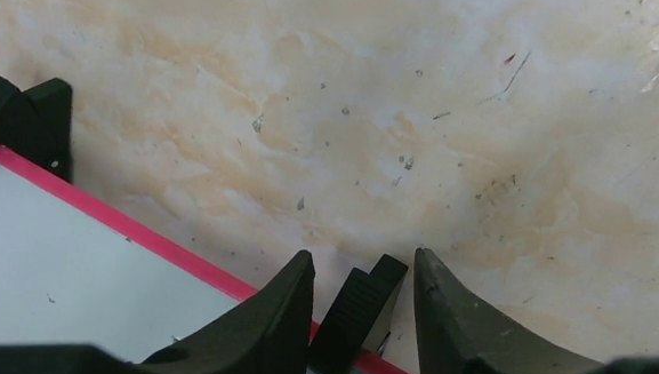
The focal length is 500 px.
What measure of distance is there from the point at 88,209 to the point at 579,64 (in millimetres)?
156

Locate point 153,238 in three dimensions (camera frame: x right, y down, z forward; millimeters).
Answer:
(-58, 17, 169)

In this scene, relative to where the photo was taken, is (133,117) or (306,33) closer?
(306,33)

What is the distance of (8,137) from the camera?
18.1 centimetres

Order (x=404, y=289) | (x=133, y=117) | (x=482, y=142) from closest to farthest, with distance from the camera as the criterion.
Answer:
1. (x=482, y=142)
2. (x=404, y=289)
3. (x=133, y=117)

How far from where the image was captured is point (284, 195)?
17.0cm

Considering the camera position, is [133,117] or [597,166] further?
[133,117]

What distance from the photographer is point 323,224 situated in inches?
6.61

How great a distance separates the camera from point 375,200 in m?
0.156

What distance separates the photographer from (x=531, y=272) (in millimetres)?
142

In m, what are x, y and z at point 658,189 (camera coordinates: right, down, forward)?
(0.084, 0.001, 0.120)

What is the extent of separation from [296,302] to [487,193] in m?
0.065

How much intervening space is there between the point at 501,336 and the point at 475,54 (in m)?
0.078

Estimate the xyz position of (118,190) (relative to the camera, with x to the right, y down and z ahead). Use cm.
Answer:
(-8.4, 0.2, 20.4)

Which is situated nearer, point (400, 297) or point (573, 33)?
point (573, 33)

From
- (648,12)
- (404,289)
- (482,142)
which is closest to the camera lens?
(648,12)

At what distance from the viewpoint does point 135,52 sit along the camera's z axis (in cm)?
17.7

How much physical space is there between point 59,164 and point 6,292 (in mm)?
60

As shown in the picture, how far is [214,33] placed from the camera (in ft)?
0.528

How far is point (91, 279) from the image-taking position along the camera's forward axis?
16.9 centimetres

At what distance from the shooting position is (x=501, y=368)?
2.32 inches

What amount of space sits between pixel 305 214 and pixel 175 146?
55 millimetres

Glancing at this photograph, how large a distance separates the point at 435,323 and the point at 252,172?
93 millimetres
